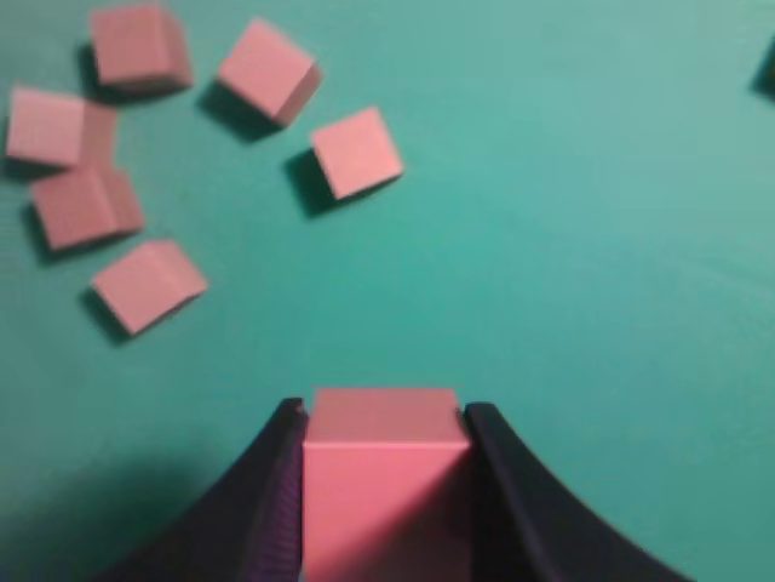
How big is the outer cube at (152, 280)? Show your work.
True size ≈ 3.9 cm
Edges: (111, 309), (186, 258)
Size in the image = √((186 − 111)² + (309 − 258)²) = 91 px
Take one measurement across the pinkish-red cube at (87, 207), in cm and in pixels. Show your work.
True size ≈ 3.0 cm
Edges: (79, 169), (95, 239)
Size in the image = √((95 − 79)² + (239 − 169)²) = 72 px
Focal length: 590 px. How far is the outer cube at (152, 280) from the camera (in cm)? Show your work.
Depth = focal length × true size ÷ size in the image = 590 × 3.9 ÷ 91 = 25.3 cm
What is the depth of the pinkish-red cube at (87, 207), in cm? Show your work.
Depth = focal length × true size ÷ size in the image = 590 × 3.0 ÷ 72 = 24.6 cm
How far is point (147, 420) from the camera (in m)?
0.288
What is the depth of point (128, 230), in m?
0.266
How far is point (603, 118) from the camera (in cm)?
27.6
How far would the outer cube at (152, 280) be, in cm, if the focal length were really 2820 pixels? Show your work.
Depth = focal length × true size ÷ size in the image = 2820 × 3.9 ÷ 91 = 120.9 cm
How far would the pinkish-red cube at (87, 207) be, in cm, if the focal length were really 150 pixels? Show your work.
Depth = focal length × true size ÷ size in the image = 150 × 3.0 ÷ 72 = 6.2 cm
